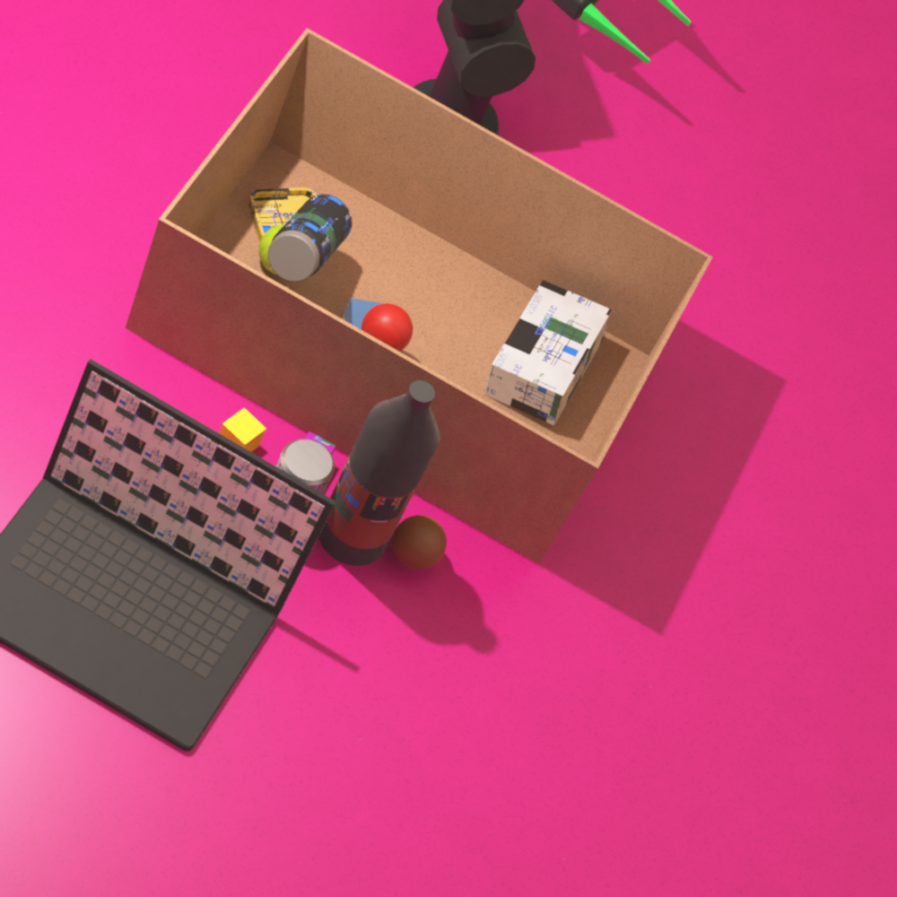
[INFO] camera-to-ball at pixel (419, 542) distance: 3.01 m
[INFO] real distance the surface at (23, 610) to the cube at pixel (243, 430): 0.37 m
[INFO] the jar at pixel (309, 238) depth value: 3.09 m
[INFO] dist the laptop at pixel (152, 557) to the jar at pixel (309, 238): 0.45 m
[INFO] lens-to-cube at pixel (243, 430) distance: 3.05 m
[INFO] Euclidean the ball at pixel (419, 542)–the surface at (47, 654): 0.47 m
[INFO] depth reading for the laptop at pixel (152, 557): 2.95 m
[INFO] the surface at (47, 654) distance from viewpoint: 2.83 m
